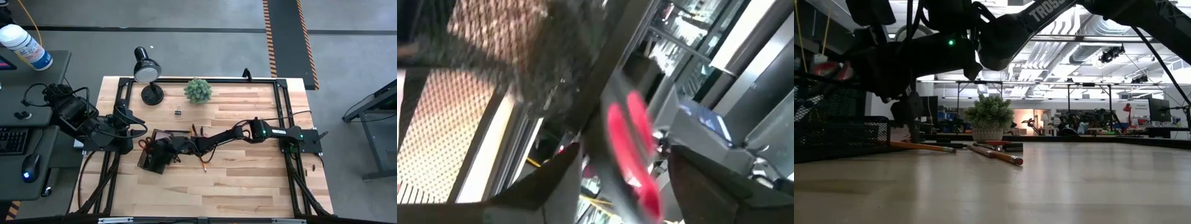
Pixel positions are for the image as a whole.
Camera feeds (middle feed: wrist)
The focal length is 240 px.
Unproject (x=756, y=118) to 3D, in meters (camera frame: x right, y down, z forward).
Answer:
(2.167, 0.084, 3.079)

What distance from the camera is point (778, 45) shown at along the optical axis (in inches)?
111.14

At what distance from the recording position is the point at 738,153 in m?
0.381

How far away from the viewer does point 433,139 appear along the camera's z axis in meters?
0.145

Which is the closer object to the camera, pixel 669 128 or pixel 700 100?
pixel 669 128

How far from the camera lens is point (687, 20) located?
3.368 meters

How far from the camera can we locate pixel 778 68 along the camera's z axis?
9.458 feet

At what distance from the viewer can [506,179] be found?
0.442 m

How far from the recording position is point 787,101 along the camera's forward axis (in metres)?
2.800

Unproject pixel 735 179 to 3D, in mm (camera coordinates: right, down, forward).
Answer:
(41, 20, 68)

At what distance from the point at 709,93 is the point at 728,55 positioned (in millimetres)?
556

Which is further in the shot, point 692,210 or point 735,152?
point 735,152

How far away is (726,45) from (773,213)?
141.11 inches

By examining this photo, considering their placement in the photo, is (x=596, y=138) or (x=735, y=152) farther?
(x=735, y=152)

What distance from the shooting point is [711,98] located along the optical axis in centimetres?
326.8

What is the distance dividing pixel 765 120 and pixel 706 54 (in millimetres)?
1170

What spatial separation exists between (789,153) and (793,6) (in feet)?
5.787
